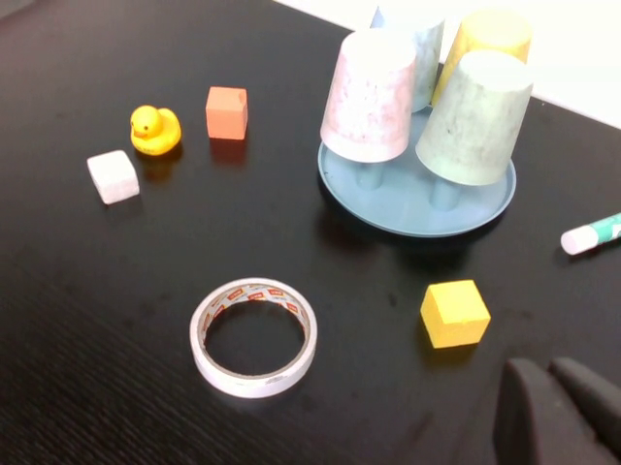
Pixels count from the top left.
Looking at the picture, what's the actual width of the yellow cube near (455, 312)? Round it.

2 in.

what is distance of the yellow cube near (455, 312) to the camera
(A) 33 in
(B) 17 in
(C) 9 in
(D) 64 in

B

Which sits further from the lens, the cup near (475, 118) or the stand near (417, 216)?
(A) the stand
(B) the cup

A

